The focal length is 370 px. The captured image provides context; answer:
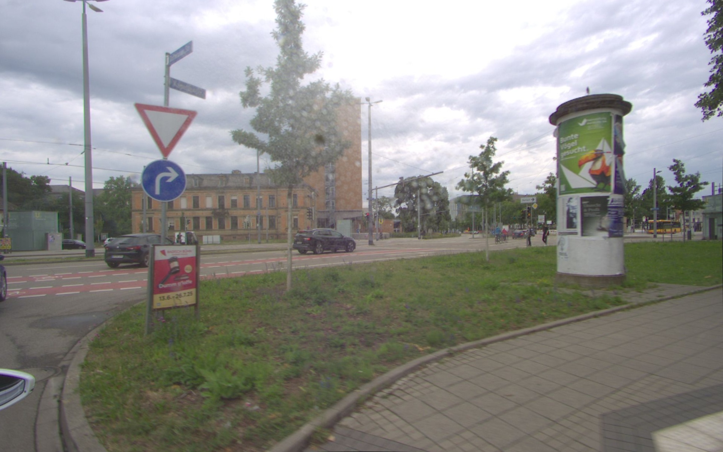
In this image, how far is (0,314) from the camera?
6947 mm

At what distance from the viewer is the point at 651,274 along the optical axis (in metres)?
11.4

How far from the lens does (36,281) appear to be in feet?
37.7

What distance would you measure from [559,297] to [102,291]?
425 inches

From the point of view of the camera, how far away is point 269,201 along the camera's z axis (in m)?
76.9

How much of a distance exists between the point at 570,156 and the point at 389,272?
6071mm

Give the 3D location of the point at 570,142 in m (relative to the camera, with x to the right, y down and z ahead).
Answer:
(4.80, -2.01, 8.51)

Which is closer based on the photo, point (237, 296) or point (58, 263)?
point (237, 296)

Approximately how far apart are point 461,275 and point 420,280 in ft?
5.44

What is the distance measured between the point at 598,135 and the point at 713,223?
40.9 meters

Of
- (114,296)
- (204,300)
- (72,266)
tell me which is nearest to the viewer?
(204,300)

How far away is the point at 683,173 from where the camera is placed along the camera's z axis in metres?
26.0

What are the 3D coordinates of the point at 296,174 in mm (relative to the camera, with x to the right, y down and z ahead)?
(-1513, -1315, 8608)

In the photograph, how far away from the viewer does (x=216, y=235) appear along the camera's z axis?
66729mm

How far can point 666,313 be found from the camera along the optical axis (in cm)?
585

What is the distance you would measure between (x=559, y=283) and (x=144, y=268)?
49.9 feet

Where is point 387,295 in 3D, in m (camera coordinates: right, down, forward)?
(0.54, 1.27, 7.85)

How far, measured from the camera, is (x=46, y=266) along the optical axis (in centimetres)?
1598

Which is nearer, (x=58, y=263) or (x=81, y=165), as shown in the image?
(x=58, y=263)

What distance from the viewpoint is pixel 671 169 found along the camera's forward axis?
2651 cm

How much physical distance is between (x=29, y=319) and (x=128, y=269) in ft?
30.5

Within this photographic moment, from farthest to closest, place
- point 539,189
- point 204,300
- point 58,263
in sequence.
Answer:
point 539,189
point 58,263
point 204,300

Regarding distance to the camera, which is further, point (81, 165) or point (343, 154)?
point (81, 165)
